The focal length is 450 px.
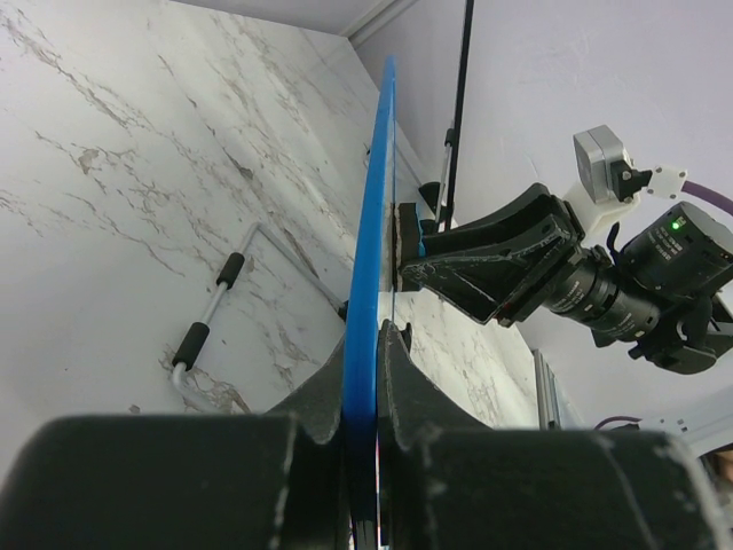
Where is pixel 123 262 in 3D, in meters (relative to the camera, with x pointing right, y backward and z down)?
(-0.128, -0.228, -0.007)

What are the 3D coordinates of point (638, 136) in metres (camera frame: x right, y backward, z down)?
(0.446, -0.746, -0.235)

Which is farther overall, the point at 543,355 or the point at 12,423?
the point at 543,355

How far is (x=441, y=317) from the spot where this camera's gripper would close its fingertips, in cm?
43.1

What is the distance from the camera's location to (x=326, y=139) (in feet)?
1.68

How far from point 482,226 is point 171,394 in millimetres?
257

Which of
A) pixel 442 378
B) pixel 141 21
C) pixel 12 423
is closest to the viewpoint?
pixel 12 423

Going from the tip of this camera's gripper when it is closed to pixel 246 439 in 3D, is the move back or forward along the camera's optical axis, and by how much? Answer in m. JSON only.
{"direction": "back", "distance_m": 0.116}

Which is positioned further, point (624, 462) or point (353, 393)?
point (353, 393)

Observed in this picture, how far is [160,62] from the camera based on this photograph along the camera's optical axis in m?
0.32

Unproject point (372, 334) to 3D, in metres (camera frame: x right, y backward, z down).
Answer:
(0.000, -0.092, 0.012)

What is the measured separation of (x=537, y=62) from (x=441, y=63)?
160mm

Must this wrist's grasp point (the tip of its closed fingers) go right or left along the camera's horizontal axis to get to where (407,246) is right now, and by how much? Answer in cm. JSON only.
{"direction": "right", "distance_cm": 2.8}

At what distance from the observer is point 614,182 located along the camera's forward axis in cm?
29.5

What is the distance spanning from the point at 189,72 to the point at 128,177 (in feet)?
0.45

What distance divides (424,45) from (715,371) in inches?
32.55

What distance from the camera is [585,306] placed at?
35.2 centimetres

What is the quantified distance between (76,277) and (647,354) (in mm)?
417

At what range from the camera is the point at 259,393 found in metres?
0.27

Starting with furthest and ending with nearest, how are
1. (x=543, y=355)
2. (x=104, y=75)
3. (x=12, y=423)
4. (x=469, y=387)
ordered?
(x=543, y=355)
(x=469, y=387)
(x=104, y=75)
(x=12, y=423)

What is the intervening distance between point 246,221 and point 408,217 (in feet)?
0.40

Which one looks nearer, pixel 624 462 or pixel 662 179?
pixel 624 462

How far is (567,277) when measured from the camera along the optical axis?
32.6 centimetres

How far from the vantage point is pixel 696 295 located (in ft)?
1.13

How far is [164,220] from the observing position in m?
0.26

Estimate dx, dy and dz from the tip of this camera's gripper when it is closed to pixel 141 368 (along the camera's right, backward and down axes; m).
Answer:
(-0.109, -0.063, 0.025)

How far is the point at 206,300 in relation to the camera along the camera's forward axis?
0.26 meters
